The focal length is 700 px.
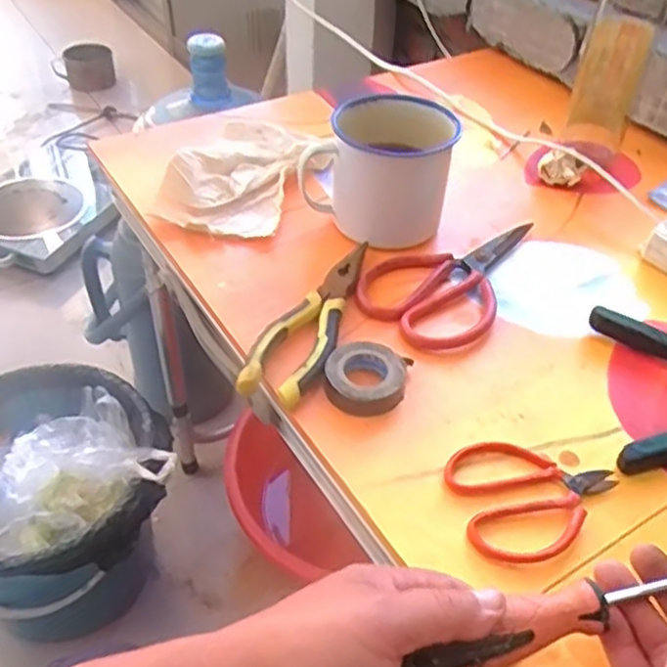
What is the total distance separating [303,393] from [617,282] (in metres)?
0.30

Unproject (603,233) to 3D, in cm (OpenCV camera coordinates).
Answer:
(24.5, -9.1, 63.2)

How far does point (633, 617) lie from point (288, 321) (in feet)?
0.95

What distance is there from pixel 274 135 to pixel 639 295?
37.4 cm

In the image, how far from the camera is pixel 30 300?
136.5 centimetres

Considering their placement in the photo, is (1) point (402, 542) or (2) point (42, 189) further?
(2) point (42, 189)

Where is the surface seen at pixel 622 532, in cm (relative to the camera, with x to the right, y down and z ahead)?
(17.1, 11.8, 41.2)

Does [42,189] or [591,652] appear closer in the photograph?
[591,652]

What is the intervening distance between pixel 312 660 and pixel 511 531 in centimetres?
16.7

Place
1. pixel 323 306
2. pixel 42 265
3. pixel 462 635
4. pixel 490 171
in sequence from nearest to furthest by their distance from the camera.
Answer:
pixel 462 635
pixel 323 306
pixel 490 171
pixel 42 265

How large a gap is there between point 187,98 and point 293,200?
0.53m

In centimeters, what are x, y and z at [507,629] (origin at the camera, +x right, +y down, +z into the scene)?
(8.0, 13.6, 32.0)

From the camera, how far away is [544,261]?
59.9 cm

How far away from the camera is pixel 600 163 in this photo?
713 mm

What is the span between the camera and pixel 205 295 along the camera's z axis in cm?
55.6

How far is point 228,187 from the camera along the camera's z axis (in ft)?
2.06

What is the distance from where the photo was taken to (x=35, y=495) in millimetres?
771

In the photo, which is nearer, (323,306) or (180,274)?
(323,306)

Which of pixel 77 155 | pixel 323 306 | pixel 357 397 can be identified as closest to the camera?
pixel 357 397

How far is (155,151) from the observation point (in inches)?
26.93

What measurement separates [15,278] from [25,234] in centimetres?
8.9

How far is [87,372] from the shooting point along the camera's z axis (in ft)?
2.89

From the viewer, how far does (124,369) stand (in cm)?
124.9
